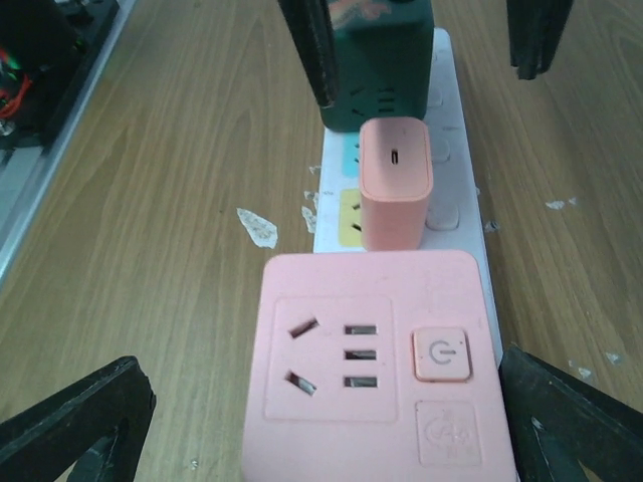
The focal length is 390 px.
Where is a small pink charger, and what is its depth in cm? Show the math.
Position in the image: (397, 181)
Endpoints: (359, 183), (432, 183)
Size in the image = 432 − 359 = 73 px
True size ≈ 2.7 cm
Distance from the camera = focal length × true size / size in the image = 390 × 2.7 / 73 = 14.4 cm
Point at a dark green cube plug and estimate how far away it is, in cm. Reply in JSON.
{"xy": [382, 60], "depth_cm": 17.9}
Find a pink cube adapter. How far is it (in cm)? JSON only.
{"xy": [367, 373], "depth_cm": 9.2}
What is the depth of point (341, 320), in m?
0.100
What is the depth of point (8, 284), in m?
0.228
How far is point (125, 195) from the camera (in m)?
0.254
